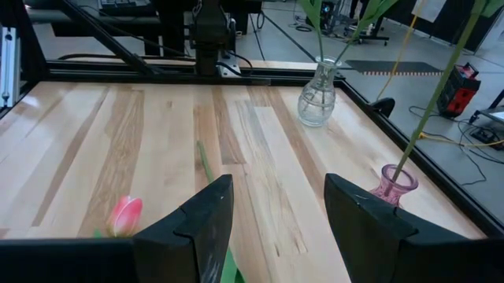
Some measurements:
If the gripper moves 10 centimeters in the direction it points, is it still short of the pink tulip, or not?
yes
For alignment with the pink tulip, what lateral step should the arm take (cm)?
15.8 centimeters to the left
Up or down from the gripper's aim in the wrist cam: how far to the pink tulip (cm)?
12.1 centimeters down
